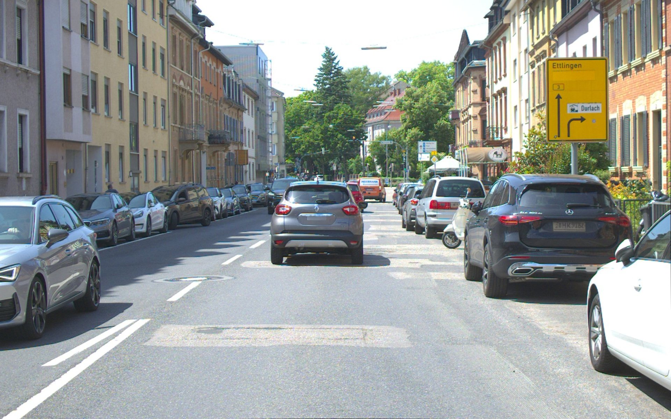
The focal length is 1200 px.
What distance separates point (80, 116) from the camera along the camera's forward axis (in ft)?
135

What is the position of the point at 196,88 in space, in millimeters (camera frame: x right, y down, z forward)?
(-8217, -6953, 71799)

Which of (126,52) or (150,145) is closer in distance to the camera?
(126,52)

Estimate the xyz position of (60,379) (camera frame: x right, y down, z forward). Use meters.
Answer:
(-2.21, 1.40, 9.73)

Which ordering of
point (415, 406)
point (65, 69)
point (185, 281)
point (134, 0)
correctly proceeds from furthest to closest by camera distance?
1. point (134, 0)
2. point (65, 69)
3. point (185, 281)
4. point (415, 406)

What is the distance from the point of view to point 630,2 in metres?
39.0

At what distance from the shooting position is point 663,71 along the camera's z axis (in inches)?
1348

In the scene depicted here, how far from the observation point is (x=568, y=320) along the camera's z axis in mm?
13501

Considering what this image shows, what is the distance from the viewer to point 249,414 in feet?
26.6

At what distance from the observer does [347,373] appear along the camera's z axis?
9.94 m

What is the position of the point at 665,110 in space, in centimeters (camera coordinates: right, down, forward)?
(949, -269, 3420)

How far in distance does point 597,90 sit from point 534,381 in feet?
67.1

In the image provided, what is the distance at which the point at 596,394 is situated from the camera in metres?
8.88

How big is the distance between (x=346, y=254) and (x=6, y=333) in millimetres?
11190

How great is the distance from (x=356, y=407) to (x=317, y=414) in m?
0.50

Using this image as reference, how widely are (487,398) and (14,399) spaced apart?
348cm

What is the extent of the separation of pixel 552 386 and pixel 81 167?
3801cm

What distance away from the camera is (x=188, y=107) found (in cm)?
6919

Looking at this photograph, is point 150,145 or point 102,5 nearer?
point 102,5

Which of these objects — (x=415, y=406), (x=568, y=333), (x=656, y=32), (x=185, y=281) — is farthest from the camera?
(x=656, y=32)

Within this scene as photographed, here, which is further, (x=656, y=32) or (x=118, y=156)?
(x=118, y=156)

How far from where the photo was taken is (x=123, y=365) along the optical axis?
10.2 metres

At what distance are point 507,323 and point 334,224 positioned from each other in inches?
339
